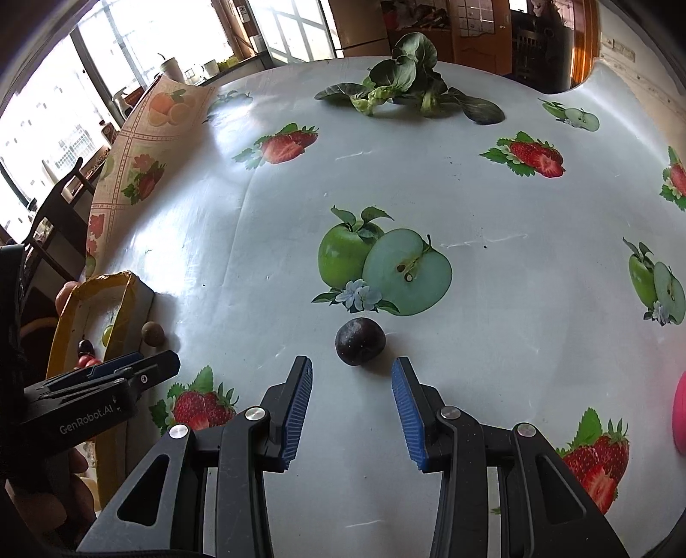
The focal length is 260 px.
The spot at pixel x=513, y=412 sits 11.0cm from the camera.
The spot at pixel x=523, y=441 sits 5.8cm from the camera.
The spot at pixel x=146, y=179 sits 29.6cm from the camera.
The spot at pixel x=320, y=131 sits 23.8cm from the camera.
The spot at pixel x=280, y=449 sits 6.7cm from the camera.
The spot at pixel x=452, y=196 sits 18.0cm from the camera.
